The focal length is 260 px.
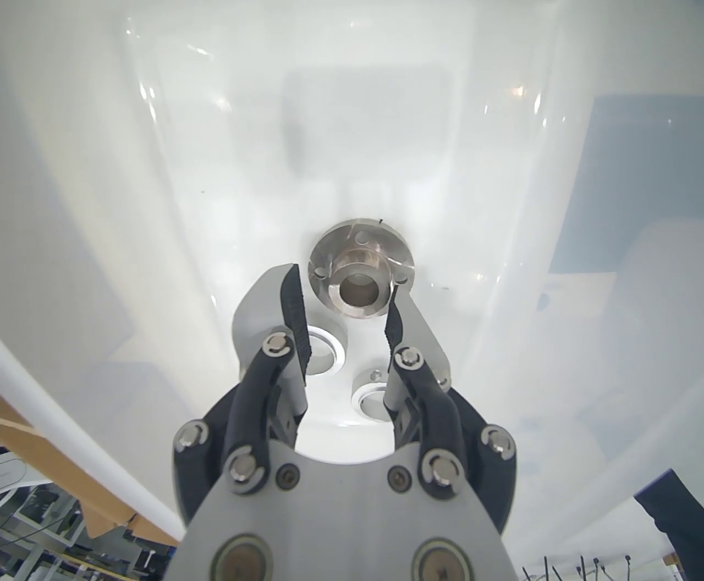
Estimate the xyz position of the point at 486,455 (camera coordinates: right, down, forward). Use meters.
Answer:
(0.037, 0.042, 0.066)

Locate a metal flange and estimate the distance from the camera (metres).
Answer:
(361, 259), 0.122 metres

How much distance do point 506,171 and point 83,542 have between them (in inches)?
191.23

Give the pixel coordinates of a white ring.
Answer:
(325, 351)

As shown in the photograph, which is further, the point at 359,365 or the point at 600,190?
the point at 359,365

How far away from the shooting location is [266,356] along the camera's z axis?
0.087 m

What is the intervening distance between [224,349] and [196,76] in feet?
0.543

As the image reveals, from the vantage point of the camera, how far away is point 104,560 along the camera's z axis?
243.7 centimetres

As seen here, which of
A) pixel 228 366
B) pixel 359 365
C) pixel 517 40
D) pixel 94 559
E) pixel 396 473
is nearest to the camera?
pixel 396 473

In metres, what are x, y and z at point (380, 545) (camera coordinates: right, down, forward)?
(0.007, 0.048, 0.047)

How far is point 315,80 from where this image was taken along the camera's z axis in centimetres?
10.5

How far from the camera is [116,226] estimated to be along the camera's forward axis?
15.2 cm

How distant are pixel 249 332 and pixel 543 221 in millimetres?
142

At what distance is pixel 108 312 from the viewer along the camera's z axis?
0.183m

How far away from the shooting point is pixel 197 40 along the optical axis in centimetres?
10.1

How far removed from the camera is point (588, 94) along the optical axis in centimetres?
9.3

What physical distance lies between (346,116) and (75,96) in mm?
135

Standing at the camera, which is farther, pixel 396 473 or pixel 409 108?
pixel 409 108

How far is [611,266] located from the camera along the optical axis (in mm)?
129
